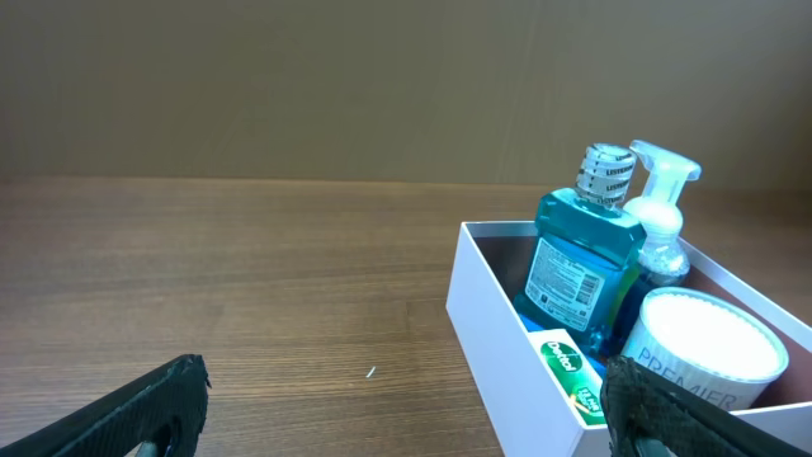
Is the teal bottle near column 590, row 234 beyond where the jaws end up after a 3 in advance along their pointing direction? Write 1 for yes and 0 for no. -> 1
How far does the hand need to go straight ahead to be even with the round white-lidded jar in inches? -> 5.1 in
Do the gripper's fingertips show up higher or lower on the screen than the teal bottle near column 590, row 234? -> lower
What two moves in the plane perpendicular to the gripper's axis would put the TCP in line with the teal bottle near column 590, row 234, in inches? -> 5.0 in right, then 2.2 in down
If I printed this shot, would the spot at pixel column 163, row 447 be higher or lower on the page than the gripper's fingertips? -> lower
